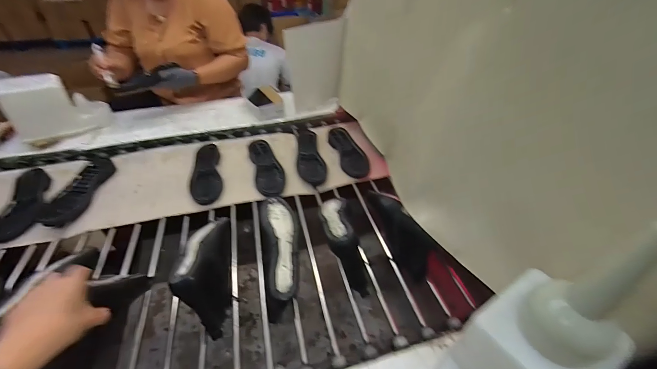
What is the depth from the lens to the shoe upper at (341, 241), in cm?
65.1
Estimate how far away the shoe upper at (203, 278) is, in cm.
58.8
